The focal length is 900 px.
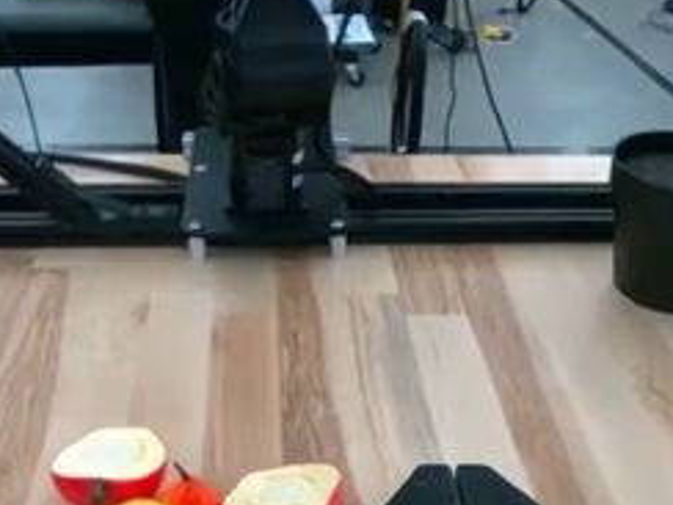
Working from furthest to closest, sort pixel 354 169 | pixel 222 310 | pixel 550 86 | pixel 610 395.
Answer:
pixel 550 86 > pixel 354 169 > pixel 222 310 > pixel 610 395

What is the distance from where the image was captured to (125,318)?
0.607 m

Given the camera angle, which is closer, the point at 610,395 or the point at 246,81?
the point at 610,395

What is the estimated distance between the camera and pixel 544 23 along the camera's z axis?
4.866 m

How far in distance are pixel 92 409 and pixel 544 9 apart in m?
5.009

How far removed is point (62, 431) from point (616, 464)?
313mm

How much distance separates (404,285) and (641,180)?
181 mm

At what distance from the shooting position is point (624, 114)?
367.9 centimetres

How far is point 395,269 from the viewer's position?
680 mm

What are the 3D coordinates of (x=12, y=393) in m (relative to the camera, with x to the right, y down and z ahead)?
(-0.192, 0.084, 0.532)

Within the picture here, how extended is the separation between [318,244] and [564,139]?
9.417ft

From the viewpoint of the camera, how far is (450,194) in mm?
759

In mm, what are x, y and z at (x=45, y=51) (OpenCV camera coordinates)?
(-325, -223, 1045)

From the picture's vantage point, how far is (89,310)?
0.616 metres

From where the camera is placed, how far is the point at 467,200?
2.477 feet

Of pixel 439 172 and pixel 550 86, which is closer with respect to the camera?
pixel 439 172

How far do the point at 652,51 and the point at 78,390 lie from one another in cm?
437.0

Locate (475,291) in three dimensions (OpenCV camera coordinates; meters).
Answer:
(0.103, 0.029, 0.655)

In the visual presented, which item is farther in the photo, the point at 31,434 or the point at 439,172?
the point at 439,172

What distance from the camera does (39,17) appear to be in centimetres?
103.4

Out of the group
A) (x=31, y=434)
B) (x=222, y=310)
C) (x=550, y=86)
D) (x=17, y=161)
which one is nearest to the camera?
(x=31, y=434)

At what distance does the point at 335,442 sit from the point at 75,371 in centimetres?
17.2

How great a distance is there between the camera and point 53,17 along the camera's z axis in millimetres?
1037
